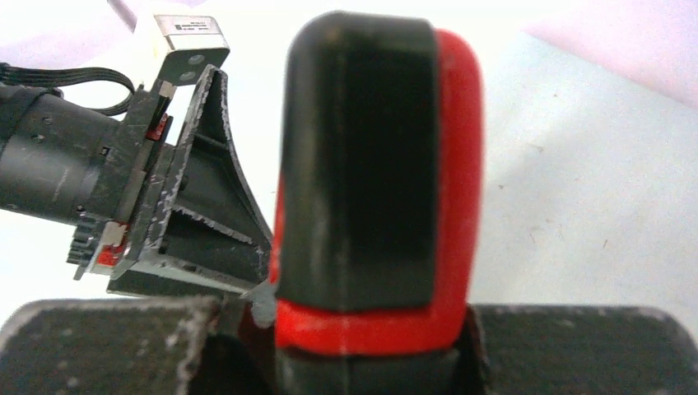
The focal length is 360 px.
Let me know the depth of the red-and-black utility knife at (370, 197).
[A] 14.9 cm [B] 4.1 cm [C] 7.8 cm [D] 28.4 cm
B

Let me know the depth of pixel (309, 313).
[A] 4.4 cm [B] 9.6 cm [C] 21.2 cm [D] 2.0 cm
A

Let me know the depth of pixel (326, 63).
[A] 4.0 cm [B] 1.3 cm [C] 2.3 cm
A

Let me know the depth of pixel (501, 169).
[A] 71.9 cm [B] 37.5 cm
B

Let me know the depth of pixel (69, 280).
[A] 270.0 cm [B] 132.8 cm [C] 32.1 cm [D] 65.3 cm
C

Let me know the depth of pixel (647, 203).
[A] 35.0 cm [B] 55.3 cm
A

